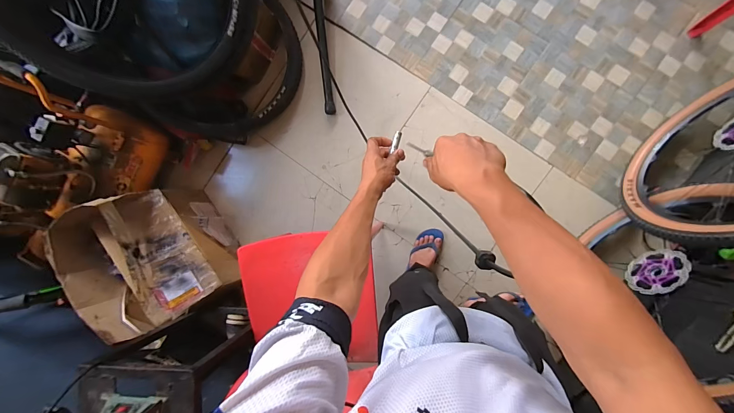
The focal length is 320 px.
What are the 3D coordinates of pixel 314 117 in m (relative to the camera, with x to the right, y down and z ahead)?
(-0.228, -0.389, 1.403)

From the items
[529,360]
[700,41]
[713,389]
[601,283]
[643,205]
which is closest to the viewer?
[601,283]

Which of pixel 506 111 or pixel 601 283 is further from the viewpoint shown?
pixel 506 111

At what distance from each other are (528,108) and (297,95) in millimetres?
968

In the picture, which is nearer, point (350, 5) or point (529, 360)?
point (529, 360)

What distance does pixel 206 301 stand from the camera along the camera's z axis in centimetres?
132.1

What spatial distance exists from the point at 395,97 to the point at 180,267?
106.8 centimetres

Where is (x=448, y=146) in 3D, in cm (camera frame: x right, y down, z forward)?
(11.2, -8.3, 44.3)

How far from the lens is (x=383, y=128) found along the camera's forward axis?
137.6cm

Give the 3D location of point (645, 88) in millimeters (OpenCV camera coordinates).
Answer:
(1105, -469, 1283)

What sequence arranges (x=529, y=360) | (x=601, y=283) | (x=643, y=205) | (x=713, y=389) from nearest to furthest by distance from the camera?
(x=601, y=283) → (x=529, y=360) → (x=713, y=389) → (x=643, y=205)

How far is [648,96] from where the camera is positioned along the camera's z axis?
1.28 metres

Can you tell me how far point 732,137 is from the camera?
3.088 ft

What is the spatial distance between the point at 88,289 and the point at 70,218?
0.23 m

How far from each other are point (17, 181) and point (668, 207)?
202.7 cm

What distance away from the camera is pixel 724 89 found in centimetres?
110.7

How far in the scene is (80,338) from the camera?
1049mm

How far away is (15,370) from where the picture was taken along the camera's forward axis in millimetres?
898

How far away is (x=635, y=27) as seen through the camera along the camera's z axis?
4.207 feet

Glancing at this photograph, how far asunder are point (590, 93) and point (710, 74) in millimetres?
460

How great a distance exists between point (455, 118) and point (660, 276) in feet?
2.76

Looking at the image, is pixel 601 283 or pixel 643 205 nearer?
pixel 601 283

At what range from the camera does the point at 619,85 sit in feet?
4.24
